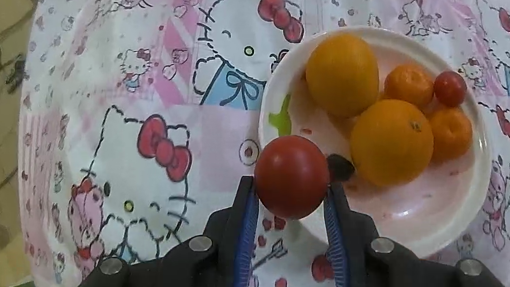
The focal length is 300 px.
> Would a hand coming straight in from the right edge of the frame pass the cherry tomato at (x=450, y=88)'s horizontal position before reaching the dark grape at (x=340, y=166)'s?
Yes.
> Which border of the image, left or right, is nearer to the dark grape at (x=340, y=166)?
Right.
